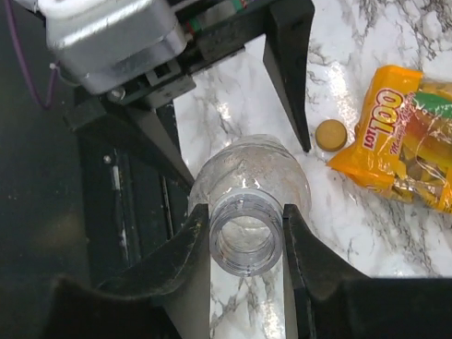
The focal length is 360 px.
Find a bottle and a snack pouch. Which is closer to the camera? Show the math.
Bottle: at (247, 182), depth ≈ 17.2 cm
Snack pouch: at (434, 139), depth ≈ 36.7 cm
Compare the depths: 17.2 < 36.7
Closer to the camera: bottle
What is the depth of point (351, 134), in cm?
45.7
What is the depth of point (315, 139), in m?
0.468
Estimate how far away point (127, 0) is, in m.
0.114
